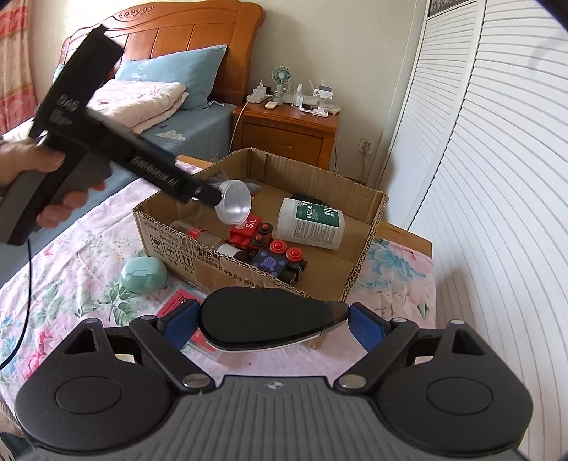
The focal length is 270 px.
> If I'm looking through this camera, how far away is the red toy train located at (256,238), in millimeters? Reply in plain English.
Measured from the camera, the red toy train located at (256,238) is 309 mm away.
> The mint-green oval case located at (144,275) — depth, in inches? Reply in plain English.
The estimated depth of the mint-green oval case located at (144,275) from the camera is 11.0 in.
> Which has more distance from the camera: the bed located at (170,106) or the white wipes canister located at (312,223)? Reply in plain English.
Of the white wipes canister located at (312,223) and the bed located at (170,106), the one sitting further away is the bed.
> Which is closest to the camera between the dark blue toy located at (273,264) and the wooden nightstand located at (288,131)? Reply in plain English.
Comparing the dark blue toy located at (273,264) with the wooden nightstand located at (288,131), the nearer to the camera is the dark blue toy.
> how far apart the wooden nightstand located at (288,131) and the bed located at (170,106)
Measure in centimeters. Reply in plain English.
A straight line from the wooden nightstand located at (288,131) to the bed located at (170,106) would be 53.5 cm long.
